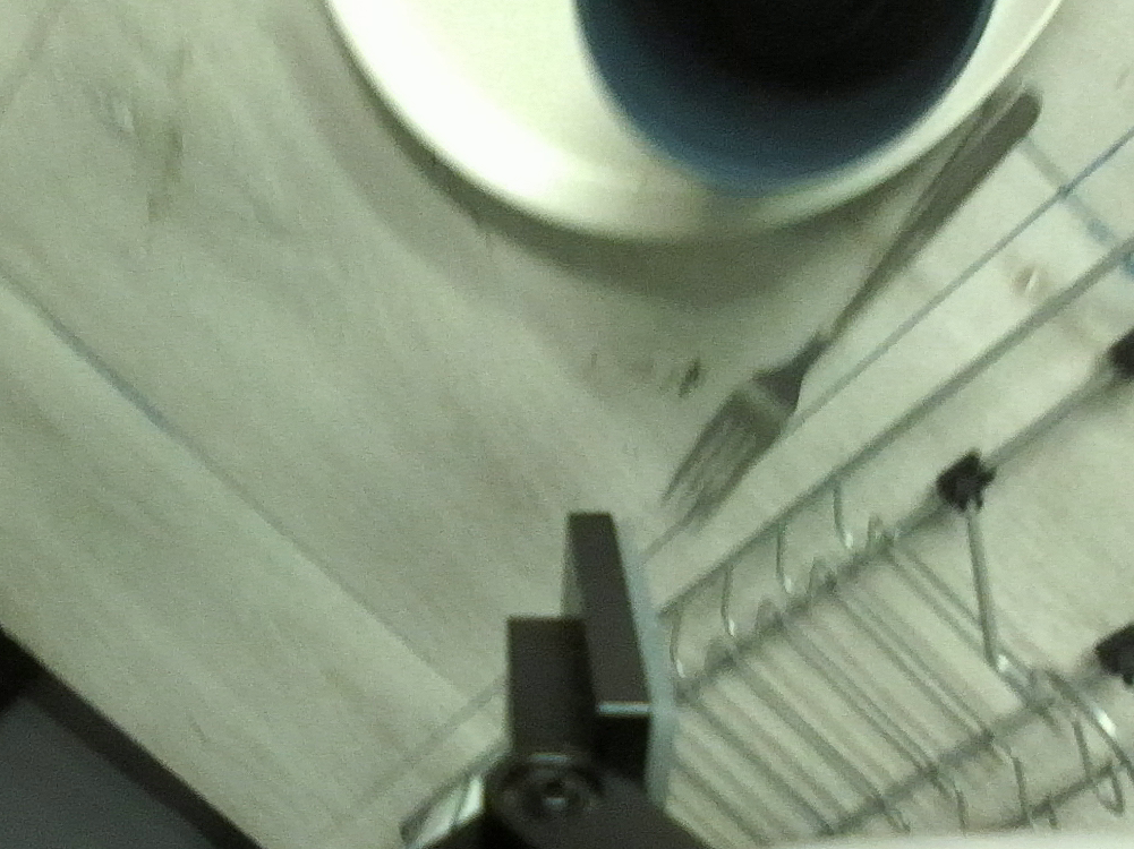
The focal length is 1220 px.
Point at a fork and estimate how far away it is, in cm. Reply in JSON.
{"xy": [751, 420], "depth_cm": 46.0}
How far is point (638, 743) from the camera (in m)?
0.111
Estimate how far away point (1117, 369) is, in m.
0.414
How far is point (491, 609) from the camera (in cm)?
52.8
